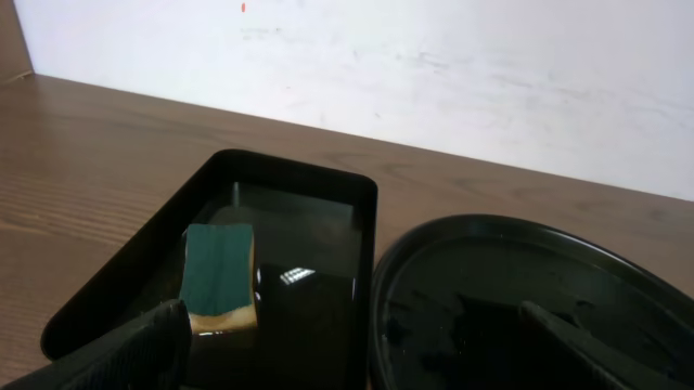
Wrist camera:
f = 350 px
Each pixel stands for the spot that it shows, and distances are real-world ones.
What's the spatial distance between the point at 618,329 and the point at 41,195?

A straight line from the point at 618,329 to the point at 41,195 would be 576 mm long.

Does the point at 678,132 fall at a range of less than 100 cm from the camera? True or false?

true

